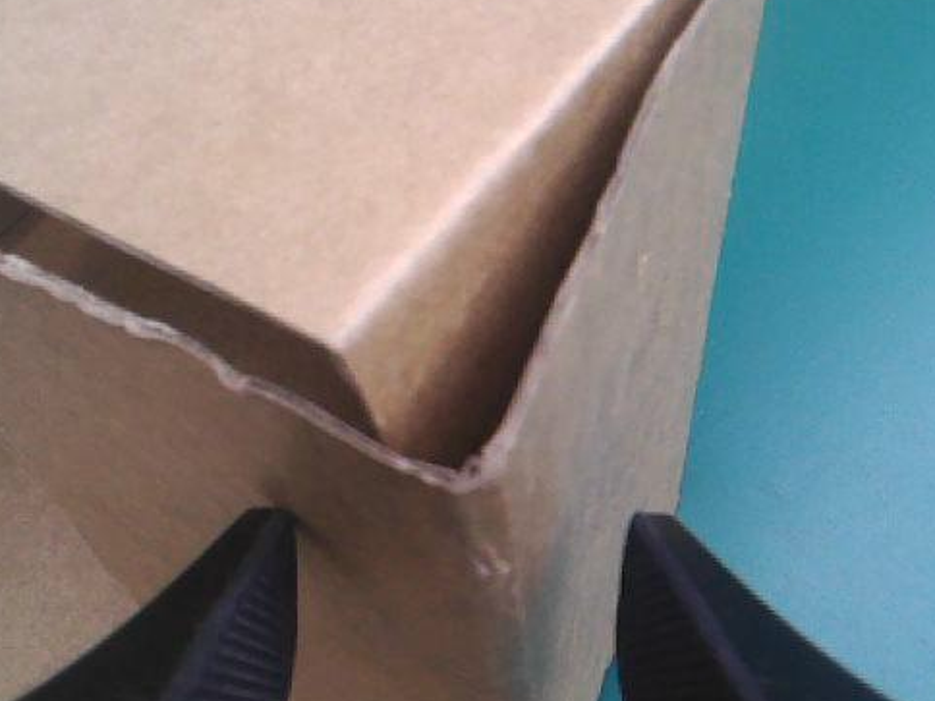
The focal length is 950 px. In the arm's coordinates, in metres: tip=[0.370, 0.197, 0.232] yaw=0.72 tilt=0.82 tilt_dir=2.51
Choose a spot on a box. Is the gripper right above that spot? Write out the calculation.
Box: at (221, 103)
Going straight down, the gripper lands at: (458, 578)
Gap right in the image ≈ -0.019 m
Gap up in the image ≈ 0.045 m
Image right, in the arm's axes = (cos(yaw), sin(yaw)) = (cos(0.72), sin(0.72)) = (0.752, 0.659)
Image up, in the arm's axes = (-sin(yaw), cos(yaw)) = (-0.659, 0.752)
Move = gap right × image right + gap up × image up = -0.019 × (0.752, 0.659) + 0.045 × (-0.659, 0.752) = (-0.044, 0.021) m
Target = tip + move = (0.370, 0.197) + (-0.044, 0.021) = (0.326, 0.218) m
Length of the move = √((-0.044)² + 0.021²) = 0.049 m
Lined up (within 0.02 m)? 0.049 ≥ 0.02, so no
